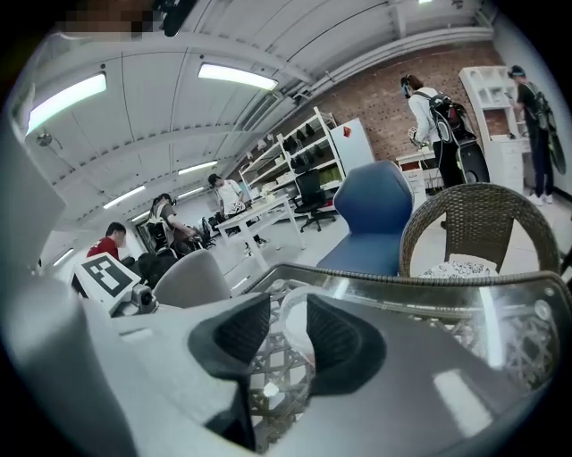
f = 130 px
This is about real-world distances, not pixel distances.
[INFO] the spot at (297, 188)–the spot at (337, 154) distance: 1.27 metres
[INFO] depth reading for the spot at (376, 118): 1.77 metres
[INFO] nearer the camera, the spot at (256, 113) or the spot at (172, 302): the spot at (172, 302)
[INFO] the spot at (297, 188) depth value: 3.12 metres
